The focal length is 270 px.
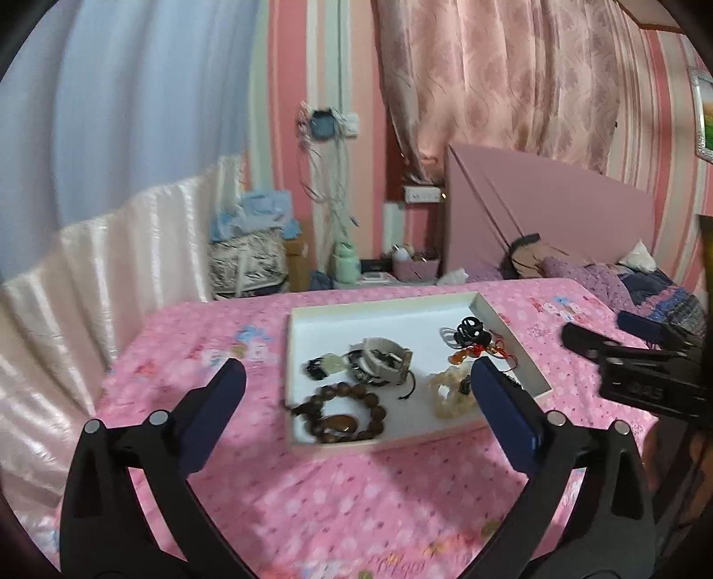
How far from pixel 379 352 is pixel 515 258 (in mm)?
937

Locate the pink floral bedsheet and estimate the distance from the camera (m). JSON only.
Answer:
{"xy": [357, 490], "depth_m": 0.220}

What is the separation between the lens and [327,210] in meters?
1.08

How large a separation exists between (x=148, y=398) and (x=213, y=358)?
0.404 feet

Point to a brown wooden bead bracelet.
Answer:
(343, 412)

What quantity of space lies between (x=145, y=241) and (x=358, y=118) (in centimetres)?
83.0

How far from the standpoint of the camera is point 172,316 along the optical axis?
1.474 ft

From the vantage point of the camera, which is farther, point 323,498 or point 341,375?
point 341,375

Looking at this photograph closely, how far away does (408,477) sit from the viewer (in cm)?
23.1

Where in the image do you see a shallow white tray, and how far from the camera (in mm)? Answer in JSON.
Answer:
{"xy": [379, 312], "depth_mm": 453}

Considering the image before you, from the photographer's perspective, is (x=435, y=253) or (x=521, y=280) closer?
(x=521, y=280)

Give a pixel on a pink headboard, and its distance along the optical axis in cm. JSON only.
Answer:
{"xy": [548, 218], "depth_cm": 104.3}

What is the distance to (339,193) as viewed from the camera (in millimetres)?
1044

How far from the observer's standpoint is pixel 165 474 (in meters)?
0.04

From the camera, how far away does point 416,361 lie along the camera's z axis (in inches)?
14.74

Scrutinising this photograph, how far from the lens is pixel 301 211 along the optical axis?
3.511 feet

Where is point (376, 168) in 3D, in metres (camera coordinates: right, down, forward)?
(0.081, -0.453, 1.009)

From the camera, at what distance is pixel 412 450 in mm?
259

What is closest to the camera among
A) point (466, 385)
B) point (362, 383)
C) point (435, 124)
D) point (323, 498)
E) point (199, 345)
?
point (323, 498)

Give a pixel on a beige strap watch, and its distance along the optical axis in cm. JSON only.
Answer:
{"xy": [386, 359], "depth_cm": 35.7}

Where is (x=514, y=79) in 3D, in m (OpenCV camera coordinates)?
(0.677, -0.873, 0.776)

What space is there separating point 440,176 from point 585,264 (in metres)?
0.86
